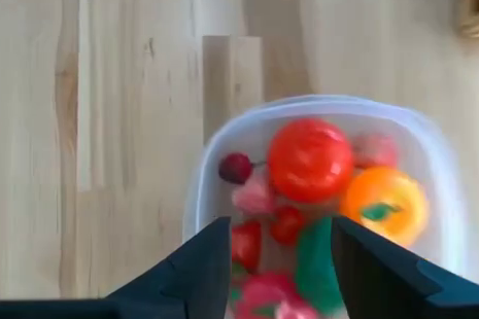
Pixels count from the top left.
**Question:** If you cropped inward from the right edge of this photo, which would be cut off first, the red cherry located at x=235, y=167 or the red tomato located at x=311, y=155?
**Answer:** the red tomato

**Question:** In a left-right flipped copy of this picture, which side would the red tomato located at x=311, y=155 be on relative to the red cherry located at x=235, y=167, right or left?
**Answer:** left

